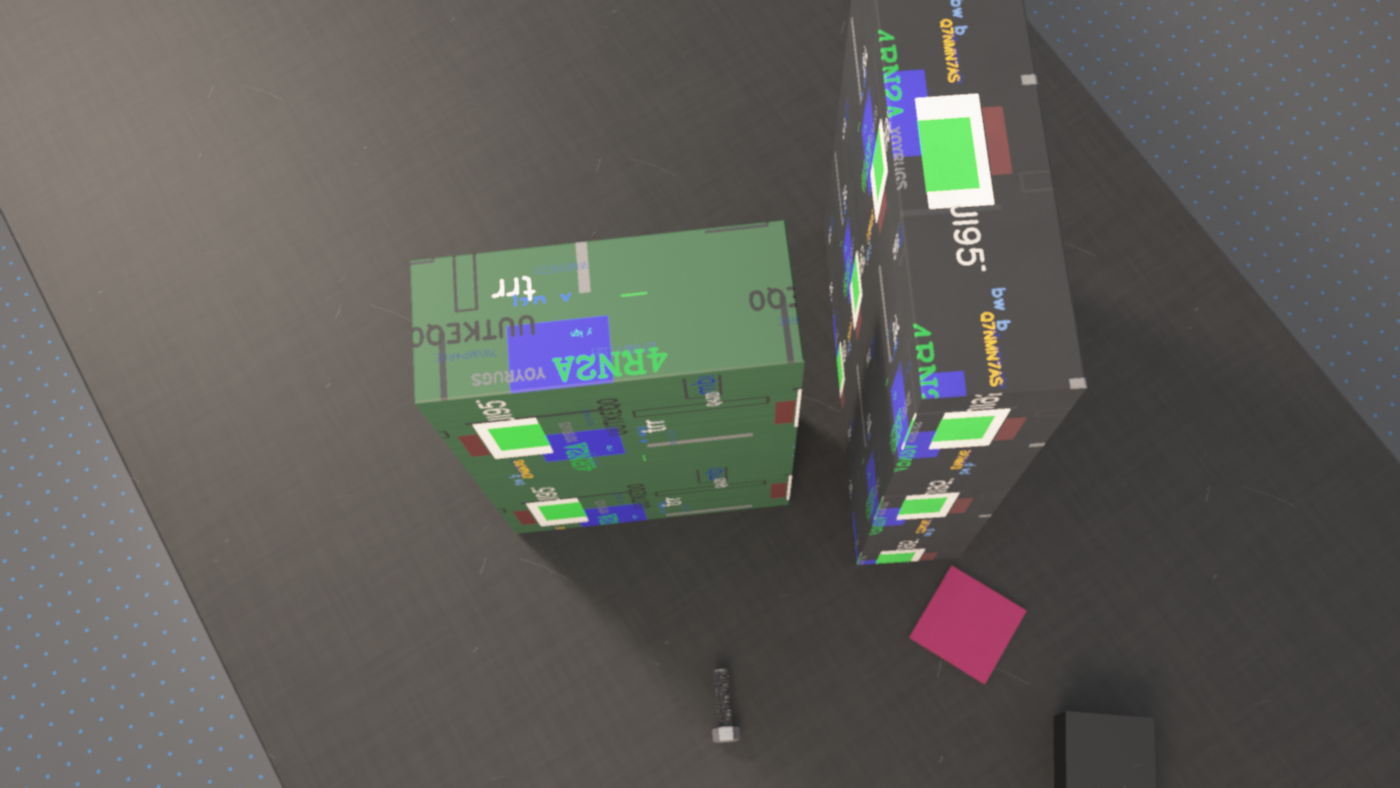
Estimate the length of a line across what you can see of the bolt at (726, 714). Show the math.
True span ≈ 3.8 cm
Opposite edges: (726, 669), (726, 741)
Span in the image = 741 − 669 = 72 px
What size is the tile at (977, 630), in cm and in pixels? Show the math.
True span ≈ 4.6 cm
Opposite edges: (930, 602), (1005, 647)
Span in the image = √((1005 − 930)² + (647 − 602)²) = 87 px
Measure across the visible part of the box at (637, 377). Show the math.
True span ≈ 15.5 cm
Opposite edges: (415, 402), (803, 360)
Span in the image = √((803 − 415)² + (402 − 360)²) = 390 px
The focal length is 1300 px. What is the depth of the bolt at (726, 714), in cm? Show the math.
Distance = focal length × true span / span in the image = 1300 × 3.8 / 72 = 68.6 cm
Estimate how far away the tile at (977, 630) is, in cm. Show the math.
Distance = focal length × true span / span in the image = 1300 × 4.6 / 87 = 68.7 cm
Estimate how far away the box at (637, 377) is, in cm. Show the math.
Distance = focal length × true span / span in the image = 1300 × 15.5 / 390 = 51.7 cm
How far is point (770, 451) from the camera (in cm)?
63.4
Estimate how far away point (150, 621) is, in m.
1.401
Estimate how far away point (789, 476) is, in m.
0.682
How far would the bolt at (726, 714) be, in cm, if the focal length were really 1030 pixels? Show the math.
Distance = focal length × true span / span in the image = 1030 × 3.8 / 72 = 54.4 cm
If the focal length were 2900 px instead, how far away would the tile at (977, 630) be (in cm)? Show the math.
Distance = focal length × true span / span in the image = 2900 × 4.6 / 87 = 153.3 cm
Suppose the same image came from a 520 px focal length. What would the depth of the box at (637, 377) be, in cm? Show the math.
Distance = focal length × true span / span in the image = 520 × 15.5 / 390 = 20.7 cm
